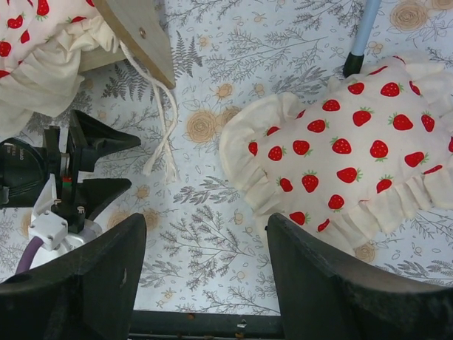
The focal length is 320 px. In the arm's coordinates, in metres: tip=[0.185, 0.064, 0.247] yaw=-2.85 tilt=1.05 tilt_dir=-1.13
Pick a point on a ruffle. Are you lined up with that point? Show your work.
Ruffle: pixel (38, 89)
Where the gripper would land, going straight down: (261, 227)
Error right in the image: about -0.242 m
Error up in the image: about 0.161 m
Image right, in the arm's axes = (cos(yaw), sin(yaw)) = (cos(-2.85), sin(-2.85)) = (-0.958, -0.287)
Image up, in the arm's axes = (-sin(yaw), cos(yaw)) = (0.287, -0.958)
Move = error right * image right + error up * image up = -0.242 * (-0.958, -0.287) + 0.161 * (0.287, -0.958) = (0.278, -0.085) m
Target = tip + move = (0.185, 0.064) + (0.278, -0.085) = (0.463, -0.021) m
Distance to move = sqrt(0.278^2 + (-0.085)^2) = 0.291 m
Lined up (within 0.02 m)? 0.291 >= 0.02, so no
